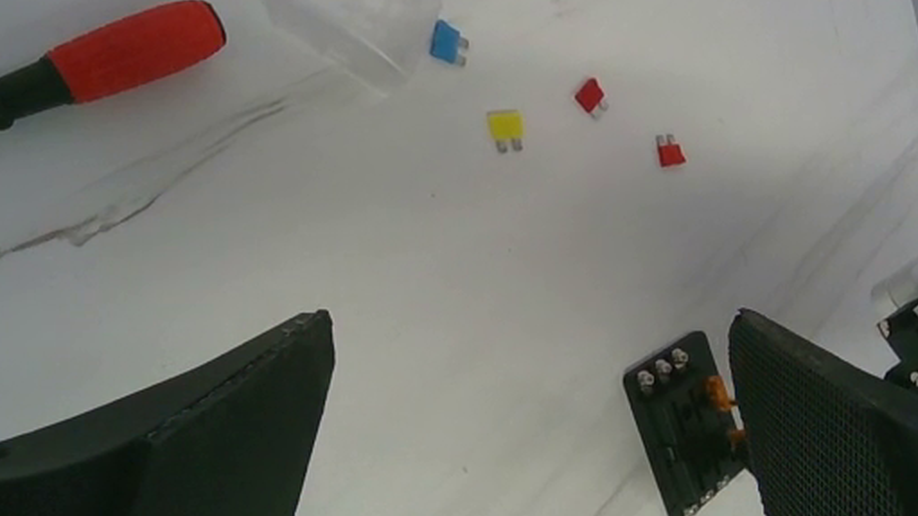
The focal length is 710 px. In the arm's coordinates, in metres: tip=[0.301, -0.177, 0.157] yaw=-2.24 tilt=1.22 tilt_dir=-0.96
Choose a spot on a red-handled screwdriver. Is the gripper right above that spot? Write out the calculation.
Red-handled screwdriver: pixel (160, 42)
Going straight down, the gripper lands at: (269, 357)
Gap right in the image ≈ -0.053 m
Gap up in the image ≈ 0.104 m
Image right, in the arm's axes = (cos(yaw), sin(yaw)) = (cos(-2.24), sin(-2.24)) = (-0.620, -0.784)
Image up, in the arm's axes = (-sin(yaw), cos(yaw)) = (0.784, -0.620)
Move = gap right × image right + gap up × image up = -0.053 × (-0.620, -0.784) + 0.104 × (0.784, -0.620) = (0.114, -0.023) m
Goal = tip + move = (0.301, -0.177) + (0.114, -0.023) = (0.415, -0.200) m
Distance to move = √(0.114² + (-0.023)²) = 0.116 m
Lined up (within 0.02 m)? 0.116 ≥ 0.02, so no
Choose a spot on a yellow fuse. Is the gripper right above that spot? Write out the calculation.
Yellow fuse: pixel (503, 123)
Going straight down, the gripper lands at: (269, 357)
Gap right in the image ≈ 0.106 m
Gap up in the image ≈ 0.121 m
Image right, in the arm's axes = (cos(yaw), sin(yaw)) = (cos(-2.24), sin(-2.24)) = (-0.620, -0.784)
Image up, in the arm's axes = (-sin(yaw), cos(yaw)) = (0.784, -0.620)
Move = gap right × image right + gap up × image up = 0.106 × (-0.620, -0.784) + 0.121 × (0.784, -0.620) = (0.029, -0.158) m
Goal = tip + move = (0.301, -0.177) + (0.029, -0.158) = (0.330, -0.335) m
Distance to move = √(0.029² + (-0.158)²) = 0.161 m
Lined up (within 0.02 m)? 0.161 ≥ 0.02, so no
